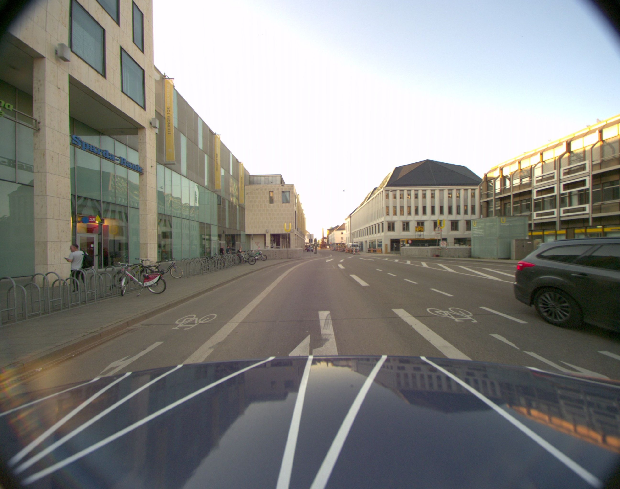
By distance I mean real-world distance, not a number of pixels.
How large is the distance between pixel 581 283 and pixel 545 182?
31675 millimetres

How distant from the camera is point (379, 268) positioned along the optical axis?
14.0 metres

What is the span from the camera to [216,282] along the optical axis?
32.7 ft

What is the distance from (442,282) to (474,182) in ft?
154

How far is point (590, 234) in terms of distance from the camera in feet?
76.0

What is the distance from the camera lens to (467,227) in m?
43.3

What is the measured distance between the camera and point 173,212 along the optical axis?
21.3 meters

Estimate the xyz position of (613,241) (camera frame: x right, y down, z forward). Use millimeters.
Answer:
(27939, -516, 20097)

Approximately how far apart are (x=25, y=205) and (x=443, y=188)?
52.3 meters

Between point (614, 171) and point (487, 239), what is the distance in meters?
11.9

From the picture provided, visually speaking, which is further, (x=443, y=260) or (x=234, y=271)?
(x=443, y=260)

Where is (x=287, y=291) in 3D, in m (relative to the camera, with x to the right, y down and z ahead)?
(-0.84, 1.62, 7.86)

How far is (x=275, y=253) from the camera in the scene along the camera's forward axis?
2632 centimetres

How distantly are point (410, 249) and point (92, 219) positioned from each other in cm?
3125

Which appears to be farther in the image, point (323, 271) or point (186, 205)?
point (186, 205)

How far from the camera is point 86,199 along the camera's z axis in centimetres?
1325

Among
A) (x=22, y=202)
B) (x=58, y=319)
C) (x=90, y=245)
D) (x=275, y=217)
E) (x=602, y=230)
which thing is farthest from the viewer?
(x=275, y=217)

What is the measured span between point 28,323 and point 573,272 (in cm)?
1079

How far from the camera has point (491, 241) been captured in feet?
69.3

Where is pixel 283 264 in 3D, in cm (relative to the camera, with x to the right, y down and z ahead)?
(-248, 158, 1943)

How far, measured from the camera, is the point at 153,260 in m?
14.2

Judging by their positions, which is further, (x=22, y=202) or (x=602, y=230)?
(x=602, y=230)

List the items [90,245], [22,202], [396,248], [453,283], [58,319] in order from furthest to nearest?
[396,248] > [90,245] > [22,202] > [453,283] > [58,319]
